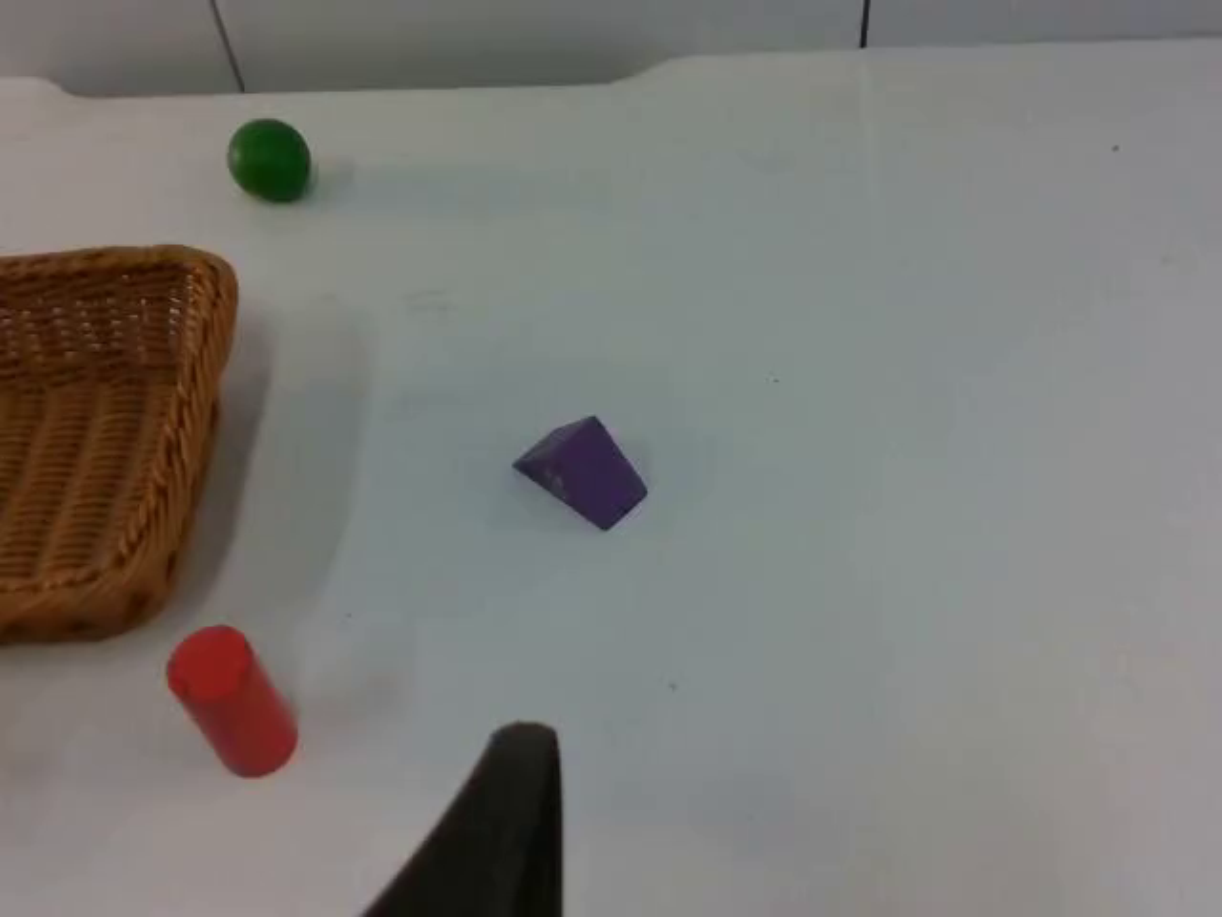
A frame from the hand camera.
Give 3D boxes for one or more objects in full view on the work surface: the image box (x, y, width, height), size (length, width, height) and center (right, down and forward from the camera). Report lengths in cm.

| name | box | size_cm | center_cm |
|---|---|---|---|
| red cylinder | [166, 625, 132, 153] | [2.8, 2.7, 6.2] | [-13.3, 9.1, 41.8] |
| purple triangular block | [514, 416, 133, 115] | [4.9, 3.0, 3.8] | [-1.4, 0.6, 49.8] |

